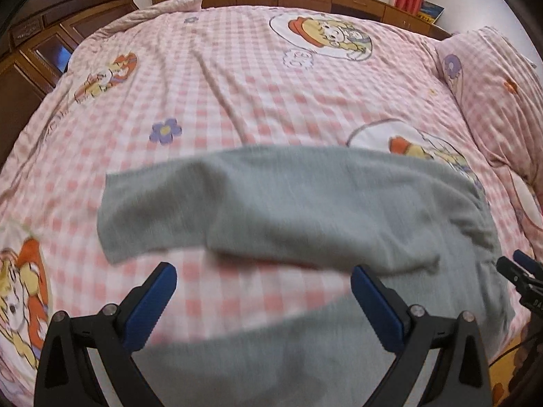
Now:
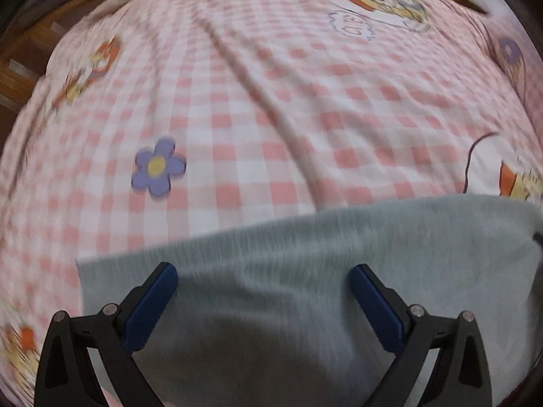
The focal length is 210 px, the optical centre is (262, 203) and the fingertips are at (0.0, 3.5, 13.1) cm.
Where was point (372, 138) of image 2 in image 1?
[280, 120]
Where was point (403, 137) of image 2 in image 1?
[301, 120]
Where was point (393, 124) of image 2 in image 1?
[296, 114]
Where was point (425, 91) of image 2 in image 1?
[328, 97]
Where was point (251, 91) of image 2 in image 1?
[220, 100]
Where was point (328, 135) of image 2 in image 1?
[255, 119]
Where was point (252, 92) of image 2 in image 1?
[220, 100]
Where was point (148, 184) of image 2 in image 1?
[159, 138]
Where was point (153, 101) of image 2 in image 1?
[163, 101]
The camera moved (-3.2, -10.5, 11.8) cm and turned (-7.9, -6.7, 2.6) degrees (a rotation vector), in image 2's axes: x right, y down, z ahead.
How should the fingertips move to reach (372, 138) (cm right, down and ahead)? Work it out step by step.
Match in image 1: (280, 120)
Lens distortion: too large to triangulate
Depth by eye ≈ 13.9 cm
Right of the camera ≈ 8.3 cm
Down from the camera ≈ -4.9 cm
From the fingertips = (right, down, depth) - fingertips = (8.3, -4.9, 13.9) - (0.0, 3.5, 13.1) = (8.3, -8.4, 0.8) cm
Between the fingers? no
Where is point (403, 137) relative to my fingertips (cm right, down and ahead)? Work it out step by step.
Match in image 1: (301, 120)
Lens distortion: too large to triangulate
Depth by eye ≈ 13.6 cm
Right of the camera ≈ 11.3 cm
Down from the camera ≈ -5.3 cm
From the fingertips = (right, down, depth) - fingertips = (11.3, -5.3, 13.6) - (0.0, 3.5, 13.1) = (11.3, -8.8, 0.5) cm
Between the fingers? no
